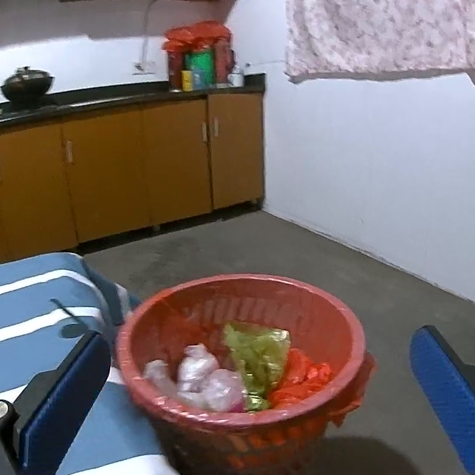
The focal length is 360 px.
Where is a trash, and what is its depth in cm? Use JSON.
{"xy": [256, 348], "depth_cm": 42.6}
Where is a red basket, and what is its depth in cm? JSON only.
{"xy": [253, 458], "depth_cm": 32.8}
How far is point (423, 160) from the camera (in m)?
1.322
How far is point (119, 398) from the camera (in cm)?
30.2
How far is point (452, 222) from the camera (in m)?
1.274
